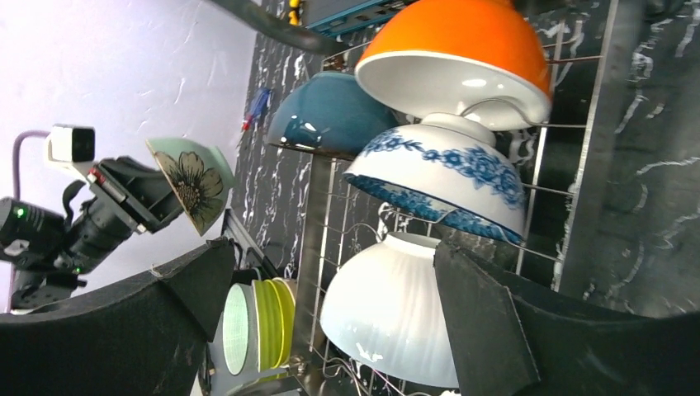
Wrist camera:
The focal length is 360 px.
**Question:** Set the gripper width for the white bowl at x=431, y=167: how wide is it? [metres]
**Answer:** 0.089 m

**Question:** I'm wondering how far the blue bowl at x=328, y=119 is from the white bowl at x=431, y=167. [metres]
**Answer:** 0.126 m

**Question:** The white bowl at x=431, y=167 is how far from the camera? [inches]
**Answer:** 7.1 in

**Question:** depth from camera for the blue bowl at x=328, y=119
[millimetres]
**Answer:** 282 mm

